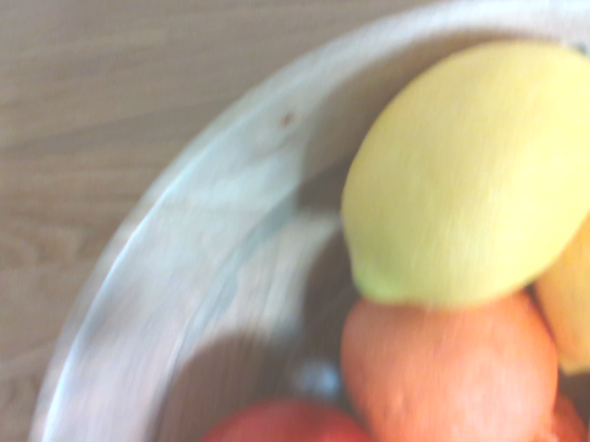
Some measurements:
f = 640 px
[request] how far the point near column 201, row 253 from the point near column 475, row 170
[reply] 9.3 centimetres.
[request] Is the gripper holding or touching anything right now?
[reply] No gripper is visible in view
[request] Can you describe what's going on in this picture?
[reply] A shiny, silvery round bowl sits on a wood-grain surface, seen from above and a bit blurry. Fruit-like items are gathered toward the right side, including a yellow lemon-shaped one, an orange round one and something red at the bottom edge. The left part of the bowl is empty apart from shadows and reflections.
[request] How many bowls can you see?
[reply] Just one
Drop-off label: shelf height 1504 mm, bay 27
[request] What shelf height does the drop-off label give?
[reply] The label gives a shelf height of 1504 mm.
